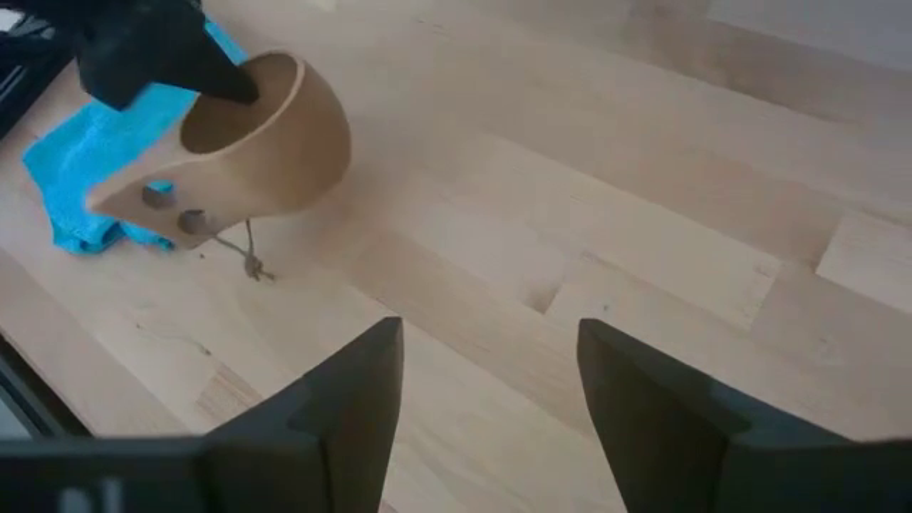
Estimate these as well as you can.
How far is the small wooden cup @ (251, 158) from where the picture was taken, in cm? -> 24.2 cm
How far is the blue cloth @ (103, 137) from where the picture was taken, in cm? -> 42.0 cm
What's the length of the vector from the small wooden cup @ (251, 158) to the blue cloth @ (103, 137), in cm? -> 28.6 cm
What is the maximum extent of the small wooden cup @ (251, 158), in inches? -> 5.3 in
